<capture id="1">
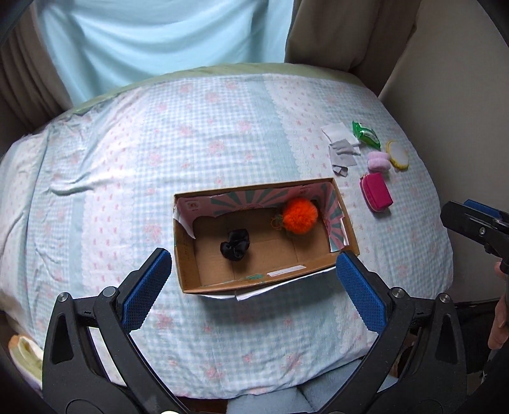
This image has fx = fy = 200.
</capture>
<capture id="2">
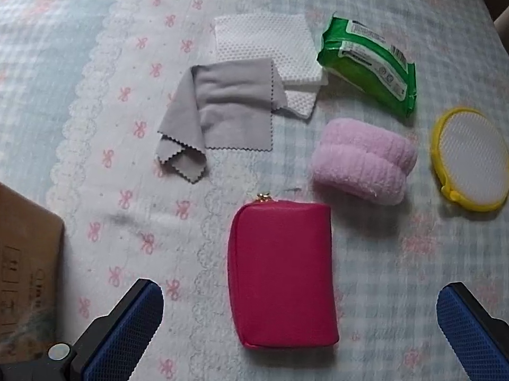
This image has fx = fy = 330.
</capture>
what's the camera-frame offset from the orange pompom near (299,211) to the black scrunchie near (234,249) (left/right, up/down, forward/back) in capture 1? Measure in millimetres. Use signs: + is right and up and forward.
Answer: -126, -71, -13
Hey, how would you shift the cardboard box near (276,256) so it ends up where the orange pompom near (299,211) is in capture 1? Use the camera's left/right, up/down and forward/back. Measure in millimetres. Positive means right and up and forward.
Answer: 41, 98, -27
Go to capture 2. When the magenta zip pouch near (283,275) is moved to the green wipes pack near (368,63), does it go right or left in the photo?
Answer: right
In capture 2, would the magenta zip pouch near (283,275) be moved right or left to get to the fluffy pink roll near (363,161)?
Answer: right
